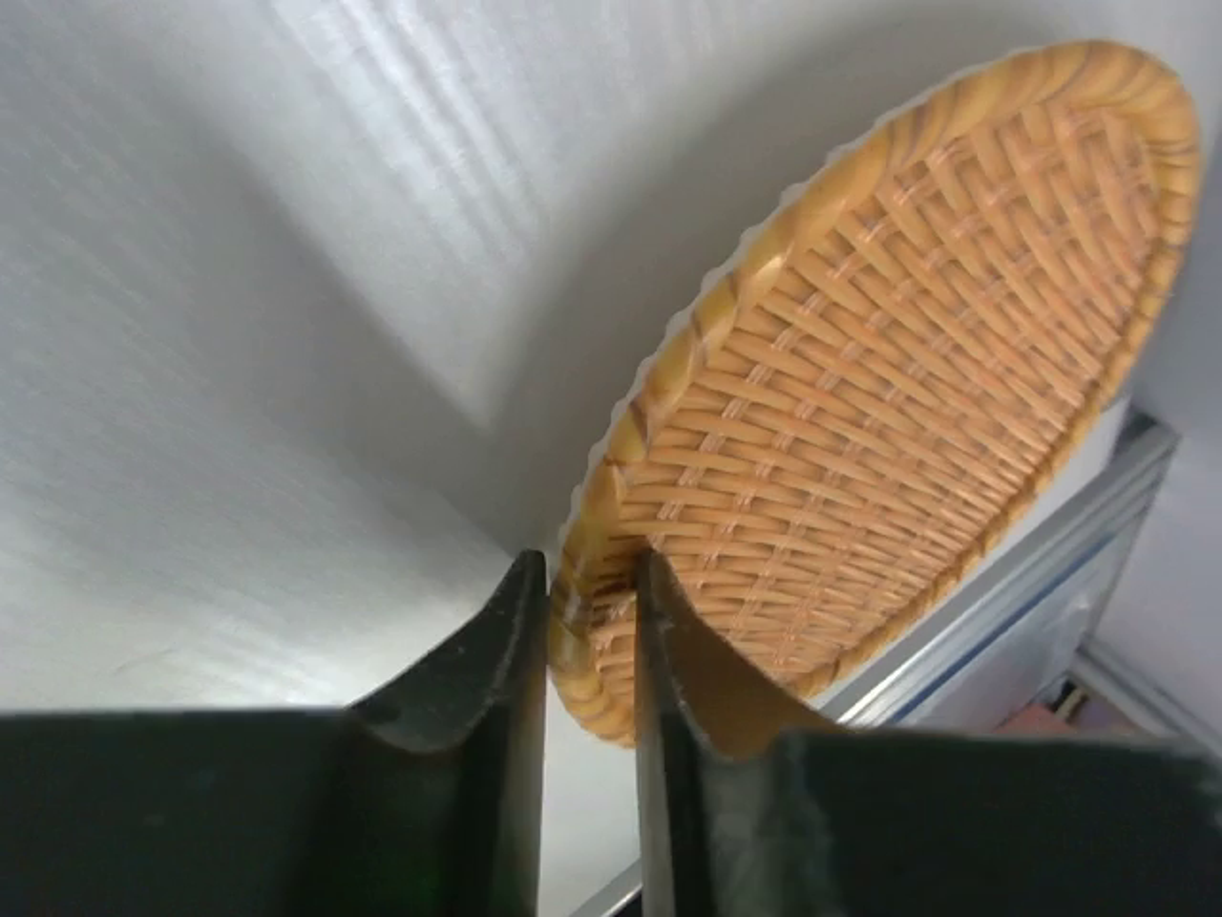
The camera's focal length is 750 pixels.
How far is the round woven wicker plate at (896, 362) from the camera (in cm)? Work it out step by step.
Physical size: about 16.6 cm
Edges: (581, 725), (1159, 61)
Size in the image = sqrt((1159 - 581)^2 + (725 - 61)^2) = 880 px
Distance from the camera = focal length * physical size / size in the image = 750 * 16.6 / 880 = 14.1 cm
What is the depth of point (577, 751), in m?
0.223
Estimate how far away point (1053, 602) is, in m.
0.430
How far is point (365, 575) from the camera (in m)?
0.132
